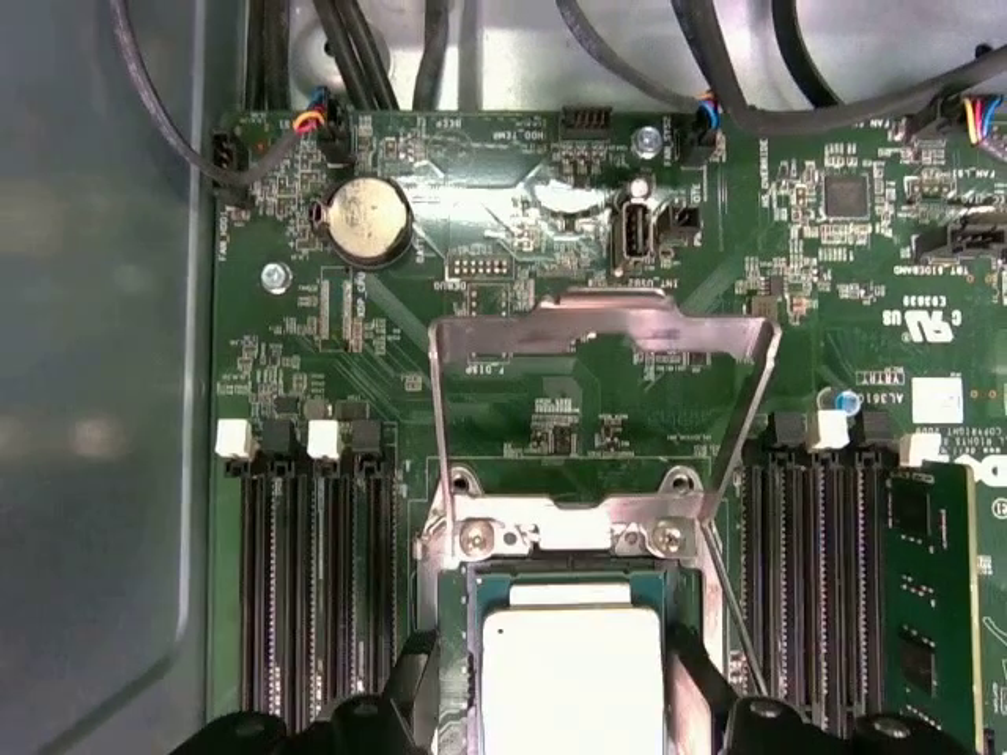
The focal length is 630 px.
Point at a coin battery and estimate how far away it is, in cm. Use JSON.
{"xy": [365, 217], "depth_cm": 15.4}
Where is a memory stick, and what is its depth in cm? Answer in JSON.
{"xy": [929, 584], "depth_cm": 13.5}
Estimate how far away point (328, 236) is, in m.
0.154
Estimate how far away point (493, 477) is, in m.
0.157
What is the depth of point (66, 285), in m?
0.109
